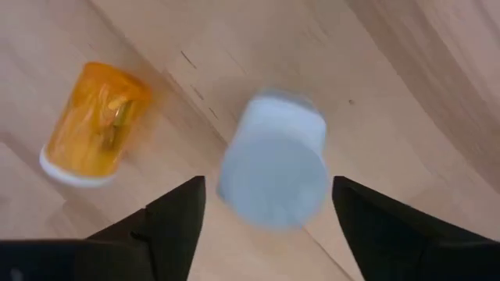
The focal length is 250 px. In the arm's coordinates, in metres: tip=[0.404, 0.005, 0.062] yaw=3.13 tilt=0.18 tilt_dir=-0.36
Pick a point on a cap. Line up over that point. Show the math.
Cap: pixel (272, 176)
Spot straight below the gripper: (272, 185)
Offset right in the picture ≈ 0.000 m
Offset up in the picture ≈ 0.010 m
Picture right, in the arm's axes = (cos(yaw), sin(yaw)) = (cos(3.13), sin(3.13)) = (-1.000, 0.012)
Picture up, in the arm's axes = (-sin(yaw), cos(yaw)) = (-0.012, -1.000)
Move = offset right × picture right + offset up × picture up = 0.000 × (-1.000, 0.012) + 0.010 × (-0.012, -1.000) = (0.000, -0.010) m
New position = tip + move = (0.404, 0.005) + (0.000, -0.010) = (0.404, -0.005) m
Length of the move = √(0.000² + (-0.010)²) = 0.010 m
Lined up to begin with (within 0.02 m)? 0.010 < 0.02, so yes
